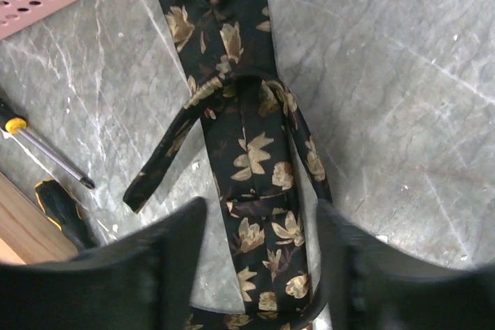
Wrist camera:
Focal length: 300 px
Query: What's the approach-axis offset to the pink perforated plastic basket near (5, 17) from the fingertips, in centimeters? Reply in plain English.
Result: In the gripper's forward direction, the gap from the tips to the pink perforated plastic basket near (5, 17) measures 18.0 centimeters.
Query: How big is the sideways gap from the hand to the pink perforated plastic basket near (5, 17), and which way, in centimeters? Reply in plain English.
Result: Measured sideways from the fingers, the position of the pink perforated plastic basket near (5, 17) is 22.5 centimeters left.
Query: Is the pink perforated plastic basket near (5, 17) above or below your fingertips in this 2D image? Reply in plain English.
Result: The pink perforated plastic basket near (5, 17) appears above the fingertips in the 2D image.
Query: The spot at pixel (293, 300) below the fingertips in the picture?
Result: Yes.
